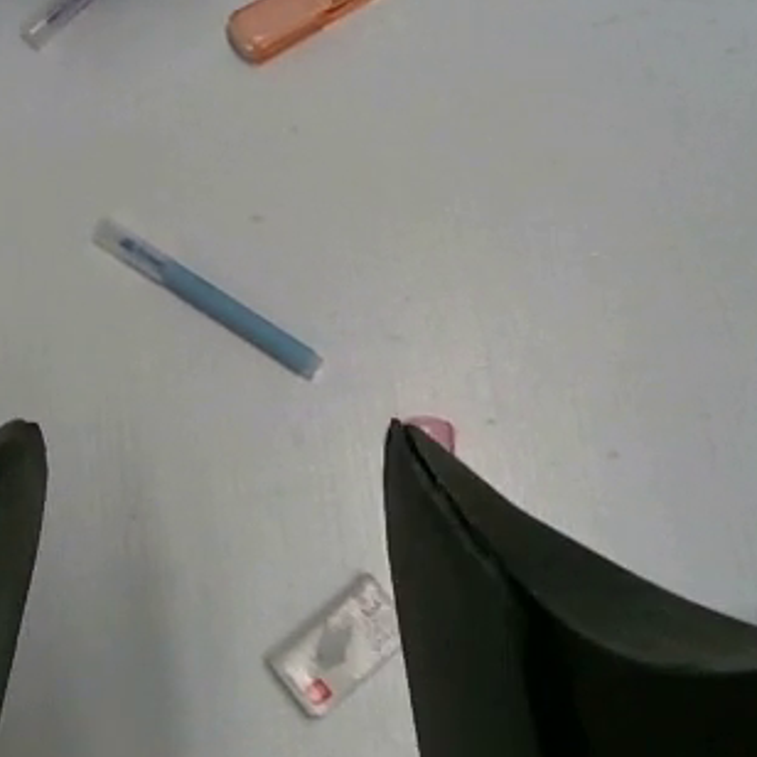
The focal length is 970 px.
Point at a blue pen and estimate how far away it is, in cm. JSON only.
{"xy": [114, 239], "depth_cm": 44.1}
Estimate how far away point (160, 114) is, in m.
0.459
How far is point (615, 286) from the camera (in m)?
0.429
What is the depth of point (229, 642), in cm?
39.8
